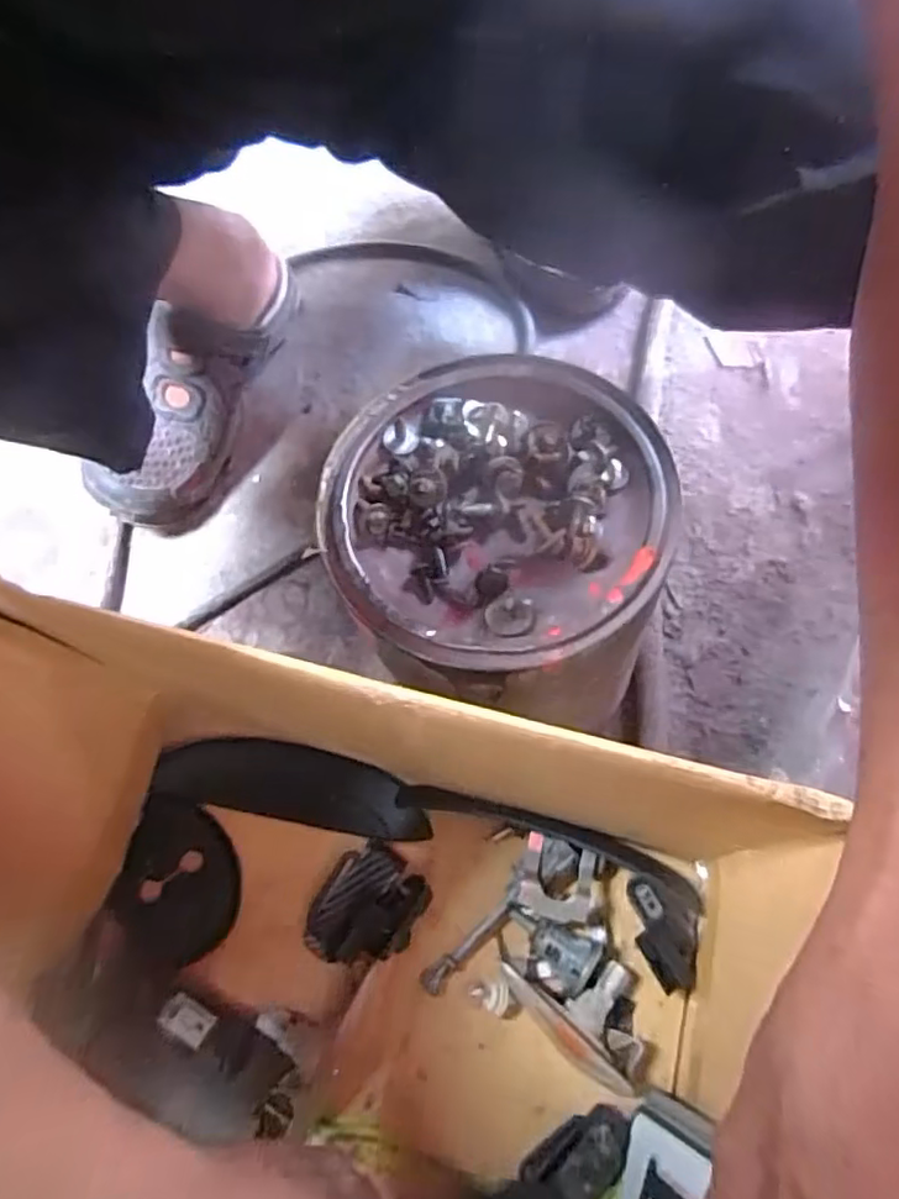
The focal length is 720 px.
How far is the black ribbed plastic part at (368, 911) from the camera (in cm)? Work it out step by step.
Opposite edges: (396, 850), (326, 963)
Physical span ≈ 7.1 cm
Apparent span = √((396 − 326)² + (963 − 850)²) = 133 px
Distance from the camera = focal length × physical span ÷ apparent span = 720 × 7.1 ÷ 133 = 38.4 cm
